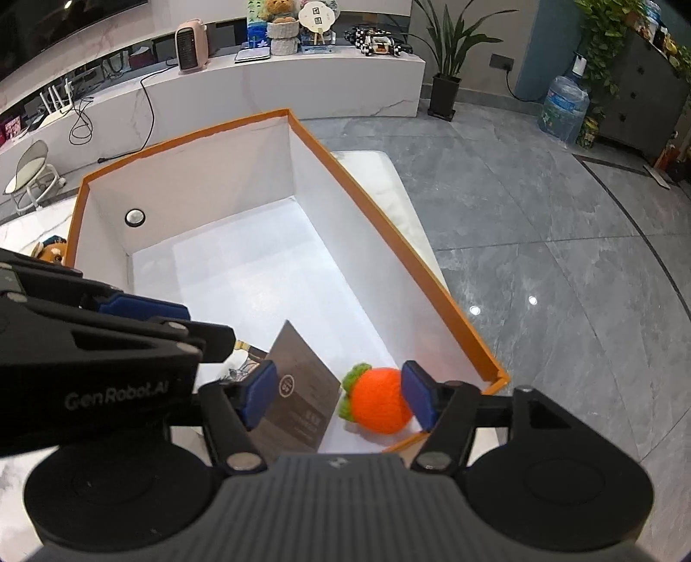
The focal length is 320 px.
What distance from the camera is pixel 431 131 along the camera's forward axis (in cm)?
130.4

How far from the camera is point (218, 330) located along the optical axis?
0.511 ft

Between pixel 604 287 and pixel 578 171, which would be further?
pixel 578 171

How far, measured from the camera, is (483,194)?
104.7 cm

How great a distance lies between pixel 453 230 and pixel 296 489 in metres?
0.973

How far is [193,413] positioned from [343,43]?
169.3cm

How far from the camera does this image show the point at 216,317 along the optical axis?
0.273 metres

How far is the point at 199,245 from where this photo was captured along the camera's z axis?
1.050ft

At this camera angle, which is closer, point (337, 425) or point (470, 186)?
point (337, 425)

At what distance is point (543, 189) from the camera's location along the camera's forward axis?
112.0cm

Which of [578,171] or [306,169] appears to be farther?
[578,171]

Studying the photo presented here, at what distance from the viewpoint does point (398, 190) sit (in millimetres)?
389

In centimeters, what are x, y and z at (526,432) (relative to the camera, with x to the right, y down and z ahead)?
(4.4, 3.3, 6.2)

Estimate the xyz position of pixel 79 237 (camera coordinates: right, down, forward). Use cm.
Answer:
(-20.2, -4.1, 18.8)

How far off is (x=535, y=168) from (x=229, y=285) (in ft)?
4.837

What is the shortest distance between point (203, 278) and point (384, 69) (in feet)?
4.332

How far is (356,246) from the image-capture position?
0.242 metres
